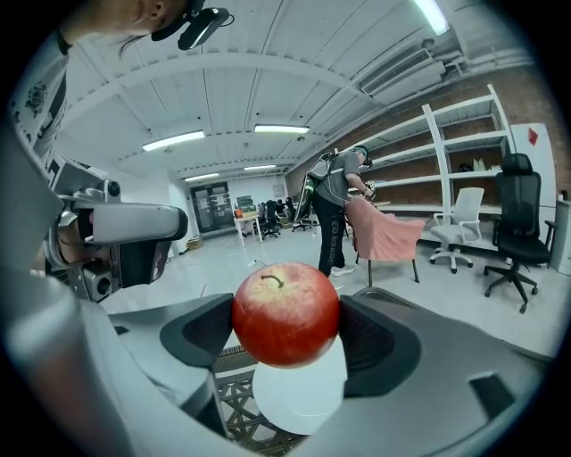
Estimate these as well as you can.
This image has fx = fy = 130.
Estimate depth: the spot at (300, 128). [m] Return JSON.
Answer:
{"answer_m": 2.31}
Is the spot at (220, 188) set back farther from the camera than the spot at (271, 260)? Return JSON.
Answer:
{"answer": true}
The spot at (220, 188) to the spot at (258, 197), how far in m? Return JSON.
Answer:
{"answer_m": 1.56}
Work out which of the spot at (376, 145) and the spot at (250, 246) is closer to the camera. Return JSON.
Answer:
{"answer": "spot at (376, 145)"}
